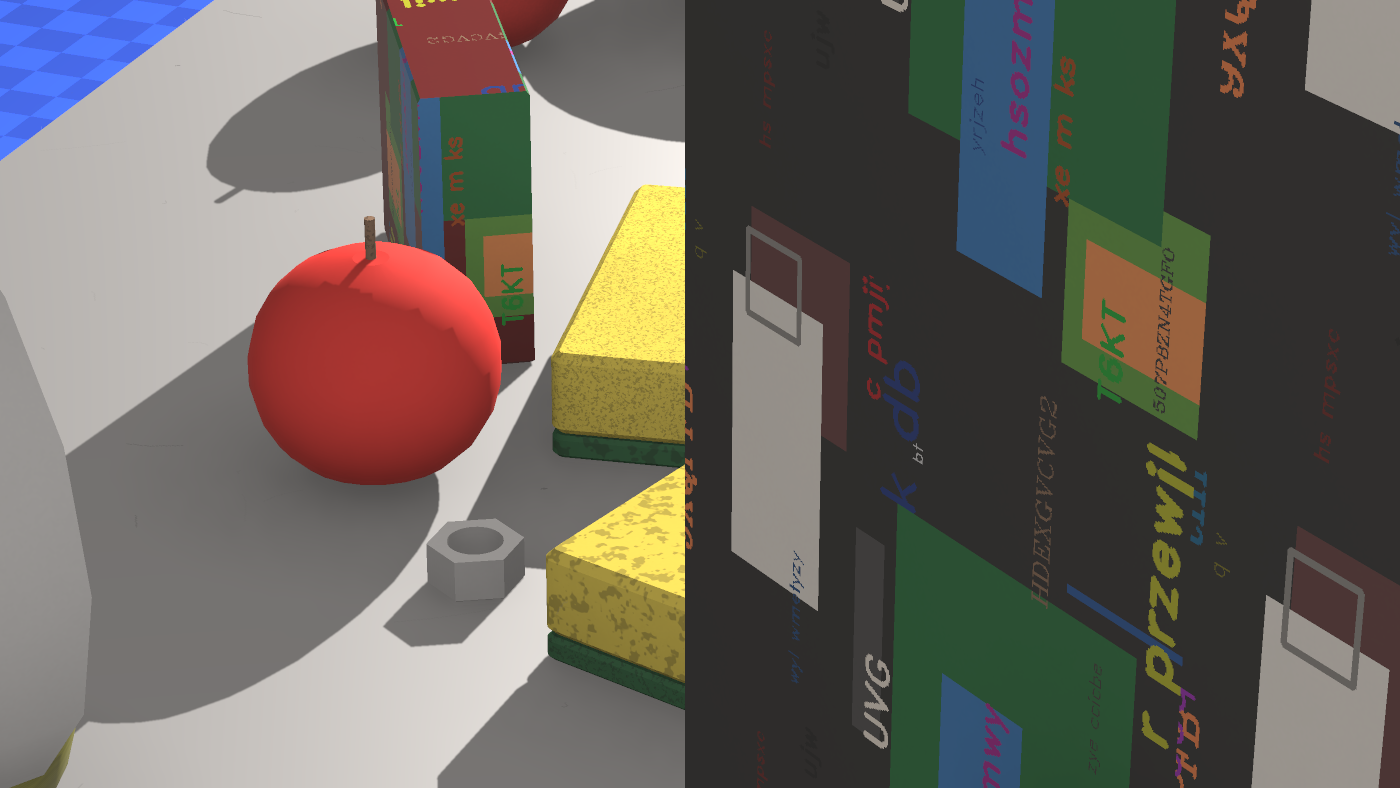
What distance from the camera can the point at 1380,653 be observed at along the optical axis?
0.55m

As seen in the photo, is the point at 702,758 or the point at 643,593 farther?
the point at 643,593

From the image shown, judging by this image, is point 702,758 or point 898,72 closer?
point 898,72

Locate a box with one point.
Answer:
(460, 152)

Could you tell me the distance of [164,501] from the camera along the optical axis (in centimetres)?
94.1

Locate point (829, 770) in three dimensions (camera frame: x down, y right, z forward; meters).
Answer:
(0.064, 0.022, 0.676)

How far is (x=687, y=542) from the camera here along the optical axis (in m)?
0.70

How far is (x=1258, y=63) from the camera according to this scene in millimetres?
536

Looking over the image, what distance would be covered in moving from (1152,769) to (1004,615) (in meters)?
0.04

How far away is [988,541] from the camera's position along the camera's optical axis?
2.030 feet

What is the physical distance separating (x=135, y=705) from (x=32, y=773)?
0.27 metres

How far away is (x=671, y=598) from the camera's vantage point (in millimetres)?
848

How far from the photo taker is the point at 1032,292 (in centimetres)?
59.2

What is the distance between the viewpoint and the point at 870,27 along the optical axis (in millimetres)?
609

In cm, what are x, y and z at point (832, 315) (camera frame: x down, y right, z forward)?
(-1.3, 2.1, 63.8)

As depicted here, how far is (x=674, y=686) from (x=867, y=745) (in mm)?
195

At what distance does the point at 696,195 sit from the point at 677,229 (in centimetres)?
34.8

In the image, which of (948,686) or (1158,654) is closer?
(1158,654)
